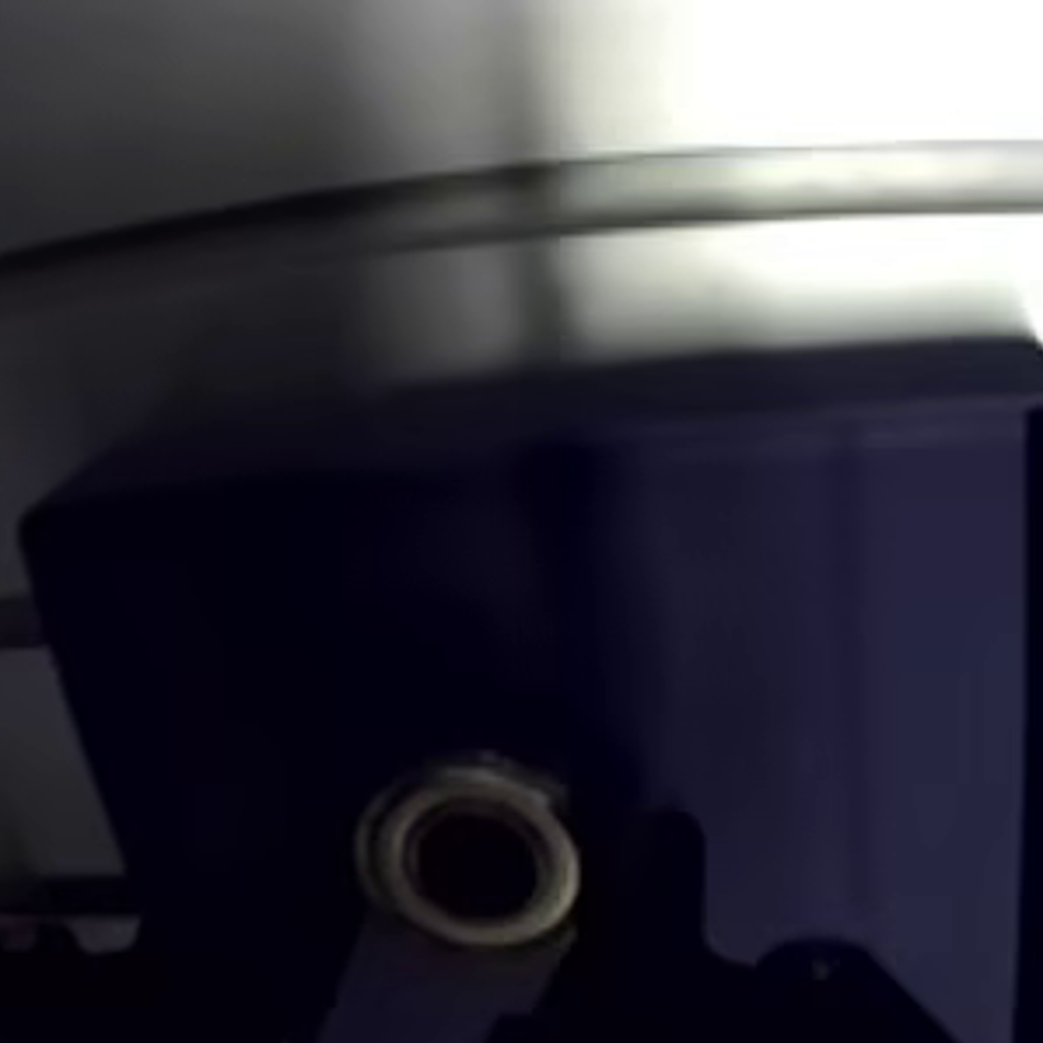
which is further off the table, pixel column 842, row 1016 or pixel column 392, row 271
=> pixel column 842, row 1016
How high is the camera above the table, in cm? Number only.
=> 16.6
